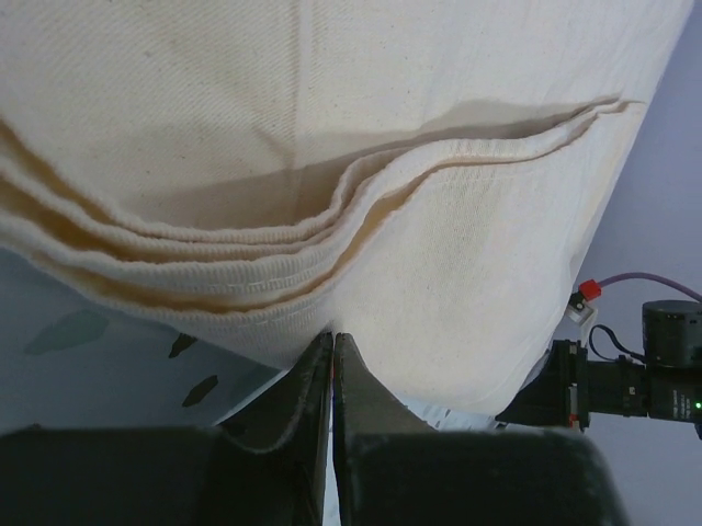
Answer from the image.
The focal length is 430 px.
> Align with the cloth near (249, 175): left or right? Answer in a sentence.
Relative to the gripper, the cloth is on the left.
